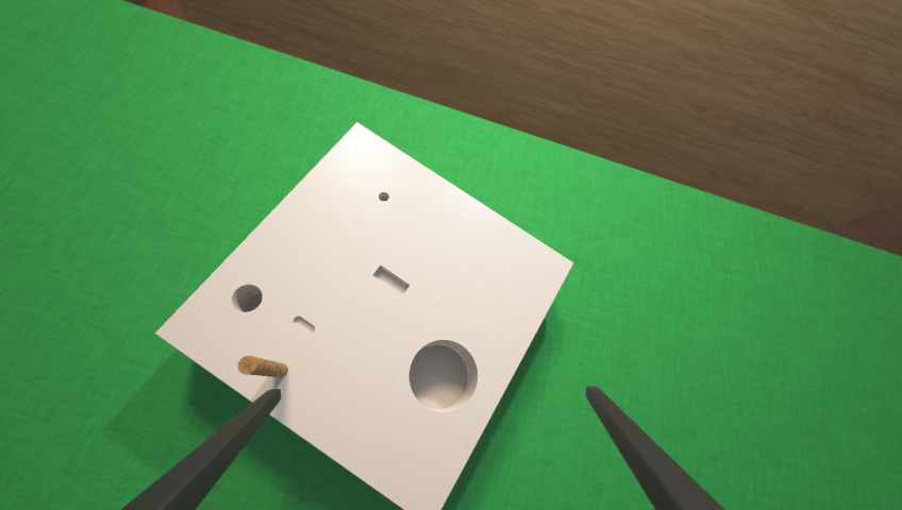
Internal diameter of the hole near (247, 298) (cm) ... 2
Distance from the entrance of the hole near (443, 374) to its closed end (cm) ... 4
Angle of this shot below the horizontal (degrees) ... 69
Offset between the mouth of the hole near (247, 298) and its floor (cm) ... 3
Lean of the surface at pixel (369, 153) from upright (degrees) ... 90
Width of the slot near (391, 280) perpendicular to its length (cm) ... 1
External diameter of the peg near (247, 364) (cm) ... 1
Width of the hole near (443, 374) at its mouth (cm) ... 5
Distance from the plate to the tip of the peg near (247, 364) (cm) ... 7
